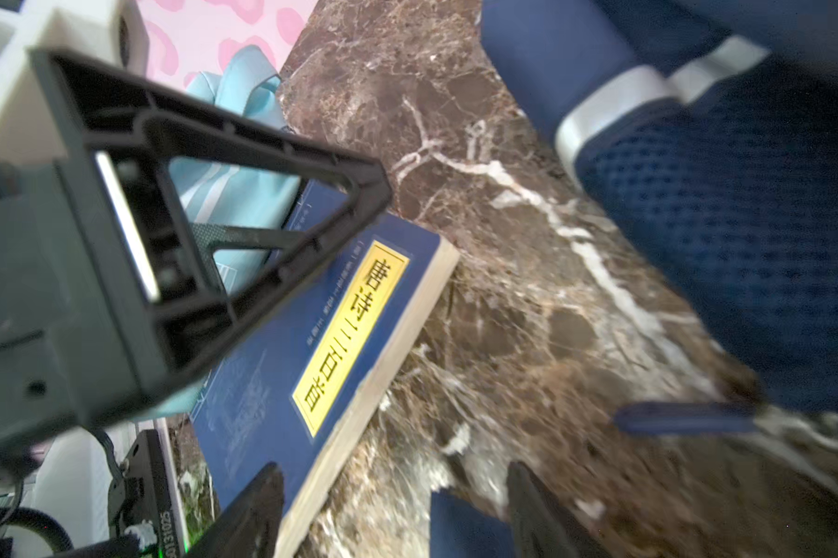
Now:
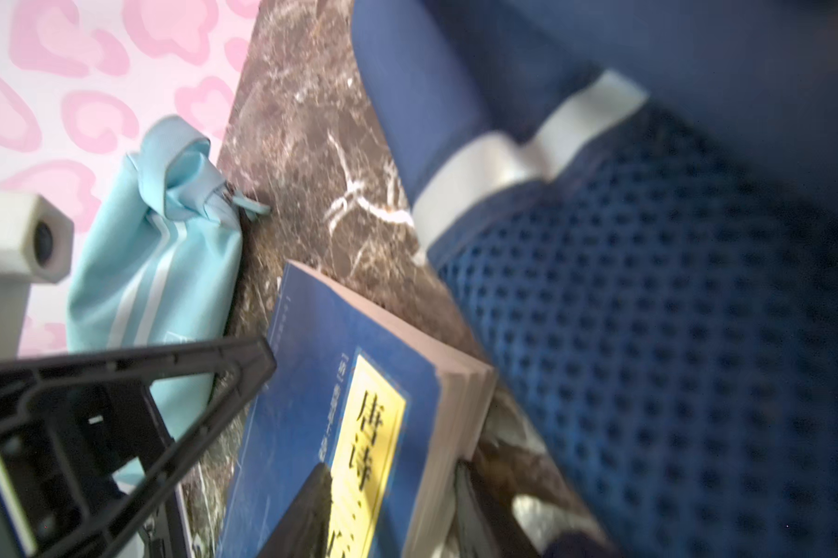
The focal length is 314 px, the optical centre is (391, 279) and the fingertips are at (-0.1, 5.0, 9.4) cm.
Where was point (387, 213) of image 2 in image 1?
[466, 166]
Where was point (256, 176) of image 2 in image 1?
[308, 130]
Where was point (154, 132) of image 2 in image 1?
[238, 56]
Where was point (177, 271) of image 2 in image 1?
[230, 196]
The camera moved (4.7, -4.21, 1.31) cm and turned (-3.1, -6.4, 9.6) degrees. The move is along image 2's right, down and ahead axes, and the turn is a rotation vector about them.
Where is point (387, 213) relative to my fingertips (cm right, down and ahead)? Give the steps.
In image 1: (466, 166)
Lens distortion: small
Corrected for the turn = (466, 166) rotated by (3.1, 6.4, -9.6) degrees = (483, 128)
Shift in x = 483 - 387 = 96 px
Pixels from centre = 483 - 391 = 92 px
Depth = (focal length * move right - pixels from centre * move ahead) / shift = (314 * 4.7 - 92 * 1.31) / 96 = (1475.8 - 120.52) / 96 = 1355.28 / 96 = 14.1 cm
Right of the camera: about -0.2 cm
Down from the camera: about -2.8 cm
Offset = (right, down, depth) - fingertips = (-0.2, -2.8, 14.1) - (-0.1, 5.0, 9.4) = (-0.1, -7.8, 4.7) cm
Between the fingers? no
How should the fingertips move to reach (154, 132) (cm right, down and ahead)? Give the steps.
In image 1: (238, 56)
Lens distortion: small
Corrected for the turn = (238, 56) rotated by (3.1, 6.4, -9.6) degrees = (239, 68)
Shift in x = 239 - 154 = 85 px
Pixels from centre = 239 - 391 = -152 px
Depth = (focal length * move right - pixels from centre * move ahead) / shift = (314 * 4.7 - (-152) * 1.31) / 85 = (1475.8 - (-199.12)) / 85 = 1674.92 / 85 = 19.7 cm
Right of the camera: about -14.9 cm
Down from the camera: about -8.7 cm
Offset = (right, down, depth) - fingertips = (-14.9, -8.7, 19.7) - (-0.1, 5.0, 9.4) = (-14.8, -13.7, 10.3) cm
Between the fingers? no
